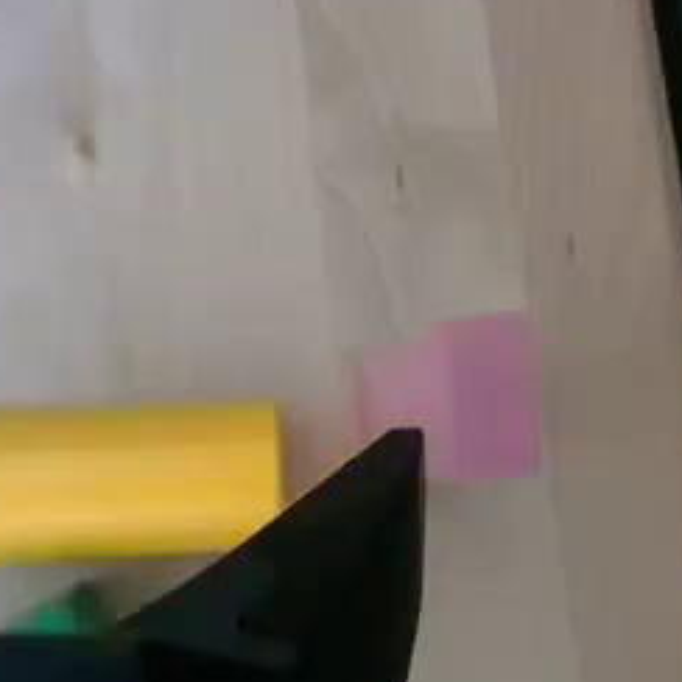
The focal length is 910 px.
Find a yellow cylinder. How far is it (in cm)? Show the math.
Location: (104, 479)
Edges: (103, 406), (107, 560)
Span in pixels = √((107 - 103)² + (560 - 406)²) = 154 px
Actual span ≈ 2.8 cm
Depth = focal length × actual span / span in pixels = 910 × 2.8 / 154 = 16.5 cm
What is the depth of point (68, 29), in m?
0.199
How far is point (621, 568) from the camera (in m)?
0.220
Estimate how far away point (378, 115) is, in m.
0.217
